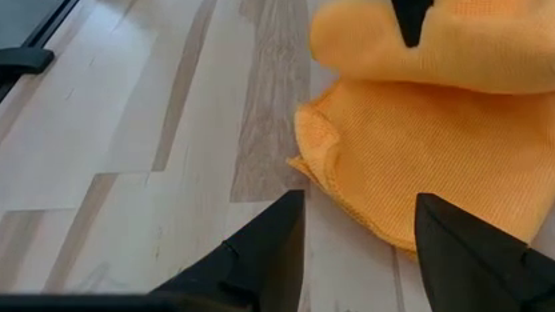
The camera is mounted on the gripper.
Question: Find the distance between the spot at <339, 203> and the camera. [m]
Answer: Roughly 0.232m.

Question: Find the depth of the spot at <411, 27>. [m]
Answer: The spot at <411, 27> sits about 0.197m away.

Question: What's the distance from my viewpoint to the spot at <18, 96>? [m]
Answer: The depth is 0.346m.

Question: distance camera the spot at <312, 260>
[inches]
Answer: The spot at <312, 260> sits about 8.7in away.

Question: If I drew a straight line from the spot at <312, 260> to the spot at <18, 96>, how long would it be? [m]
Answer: ~0.266m

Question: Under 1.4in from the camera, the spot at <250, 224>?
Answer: No

